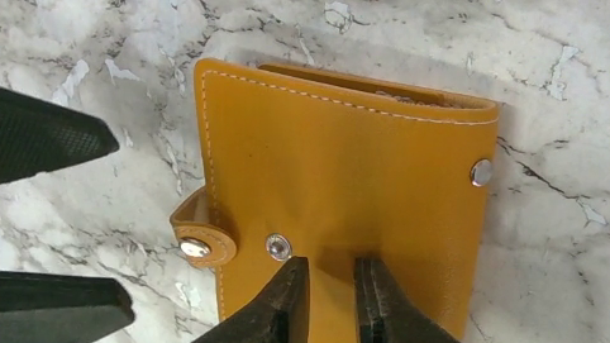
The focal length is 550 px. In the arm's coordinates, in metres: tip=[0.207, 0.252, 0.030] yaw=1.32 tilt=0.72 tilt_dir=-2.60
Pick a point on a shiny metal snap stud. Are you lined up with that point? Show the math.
Shiny metal snap stud: at (279, 242)
Going straight down, the gripper lands at: (340, 264)
Gap right in the image ≈ -0.020 m
Gap up in the image ≈ 0.002 m
Image right, in the arm's axes = (cos(yaw), sin(yaw)) = (cos(1.32), sin(1.32)) = (0.248, 0.969)
Image up, in the arm's axes = (-sin(yaw), cos(yaw)) = (-0.969, 0.248)
Move = gap right × image right + gap up × image up = -0.020 × (0.248, 0.969) + 0.002 × (-0.969, 0.248) = (-0.007, -0.019) m
New position = tip + move = (0.207, 0.252) + (-0.007, -0.019) = (0.200, 0.233) m
Distance to move = √((-0.007)² + (-0.019)²) = 0.02025 m
Lined up (within 0.02 m)? 0.02025 ≥ 0.02, so no
